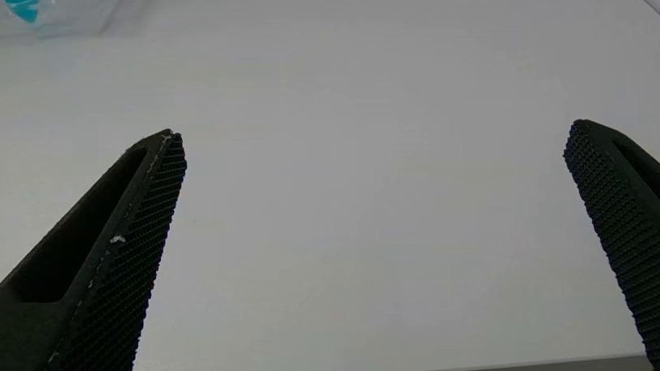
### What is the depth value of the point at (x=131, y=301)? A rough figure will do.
Approximately 4 inches.

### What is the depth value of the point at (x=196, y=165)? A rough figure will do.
Approximately 14 inches.

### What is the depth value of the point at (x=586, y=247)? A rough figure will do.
Approximately 11 inches.

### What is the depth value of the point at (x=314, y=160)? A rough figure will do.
Approximately 14 inches.

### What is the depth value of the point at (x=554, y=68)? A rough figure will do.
Approximately 16 inches.

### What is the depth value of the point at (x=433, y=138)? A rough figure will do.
Approximately 14 inches.

